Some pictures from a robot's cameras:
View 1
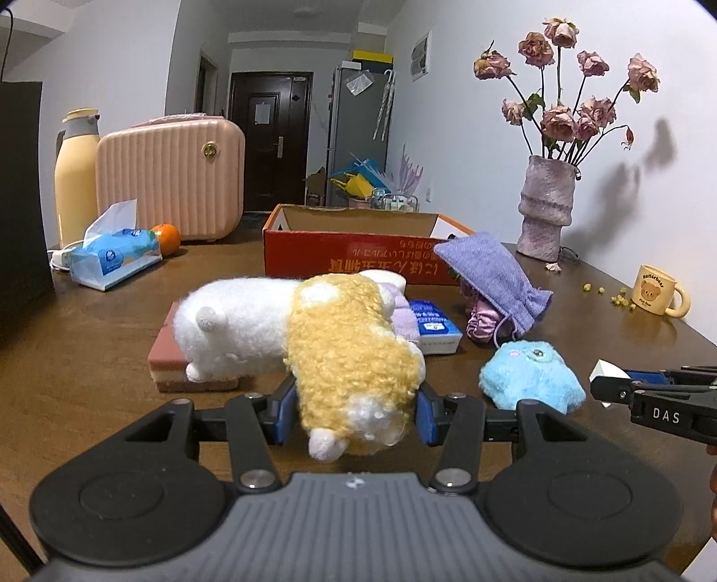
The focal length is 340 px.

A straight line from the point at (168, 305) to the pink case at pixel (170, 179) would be 30.4 centimeters long.
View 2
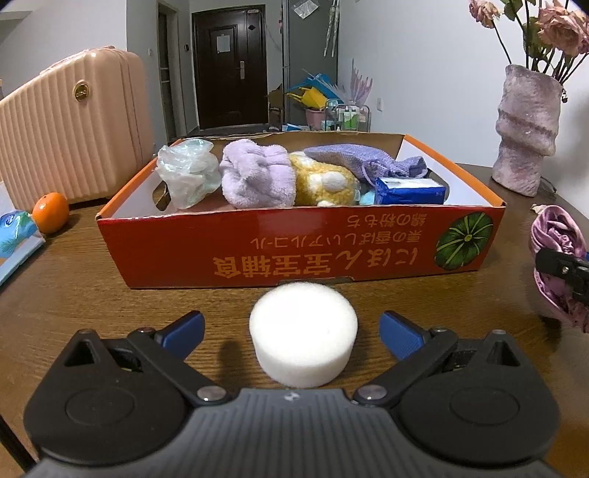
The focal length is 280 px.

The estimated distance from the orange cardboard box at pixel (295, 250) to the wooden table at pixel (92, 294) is 19.0 centimeters.
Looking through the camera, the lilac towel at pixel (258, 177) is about 21.2 centimeters away.
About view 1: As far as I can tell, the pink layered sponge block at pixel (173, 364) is 22.0 centimeters from the camera.
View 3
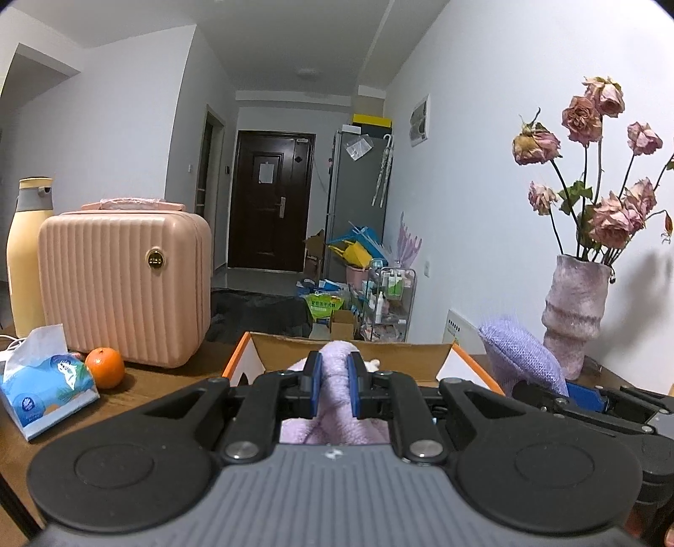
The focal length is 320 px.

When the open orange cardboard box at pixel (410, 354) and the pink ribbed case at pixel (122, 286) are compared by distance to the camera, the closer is the pink ribbed case.
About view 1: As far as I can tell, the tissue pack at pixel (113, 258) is 38.0 centimeters from the camera.
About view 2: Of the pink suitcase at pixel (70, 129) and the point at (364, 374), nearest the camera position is the point at (364, 374).
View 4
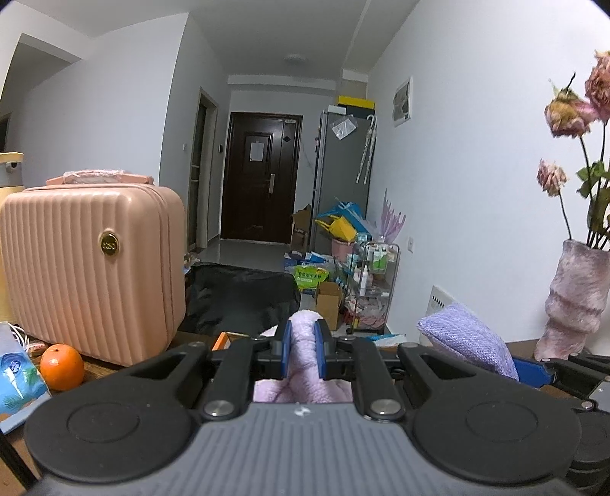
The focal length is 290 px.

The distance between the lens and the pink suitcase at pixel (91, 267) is 26.5 centimeters.
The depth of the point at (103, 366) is 30.5 centimeters.
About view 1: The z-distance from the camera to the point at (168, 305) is 36.2 centimeters.
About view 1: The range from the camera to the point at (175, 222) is 56.0 centimeters.
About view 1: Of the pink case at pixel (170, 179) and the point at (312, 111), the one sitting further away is the point at (312, 111).
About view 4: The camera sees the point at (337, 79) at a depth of 372.6 centimeters.
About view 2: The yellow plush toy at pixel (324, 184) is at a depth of 26.7 centimeters.
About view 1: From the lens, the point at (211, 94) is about 333.6 centimeters away.
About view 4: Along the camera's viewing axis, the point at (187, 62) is 226.9 centimeters out.
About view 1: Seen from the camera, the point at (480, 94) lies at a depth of 130.7 centimeters.
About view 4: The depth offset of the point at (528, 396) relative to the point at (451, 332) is -12.1 centimeters.
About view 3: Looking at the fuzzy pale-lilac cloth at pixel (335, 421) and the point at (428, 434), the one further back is the fuzzy pale-lilac cloth at pixel (335, 421).
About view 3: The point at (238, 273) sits 455.7 centimeters from the camera.
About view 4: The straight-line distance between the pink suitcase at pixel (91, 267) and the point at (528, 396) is 37.5 centimeters.
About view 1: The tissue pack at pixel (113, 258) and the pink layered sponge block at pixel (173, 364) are 28.1 centimeters apart.
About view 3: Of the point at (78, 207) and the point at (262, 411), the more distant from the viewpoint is the point at (78, 207).
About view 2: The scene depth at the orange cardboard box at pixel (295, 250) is 19.1 centimeters.
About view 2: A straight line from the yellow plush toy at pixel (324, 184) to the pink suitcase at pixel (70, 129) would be 36.4 centimeters long.
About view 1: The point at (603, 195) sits 69.7 centimeters from the camera.
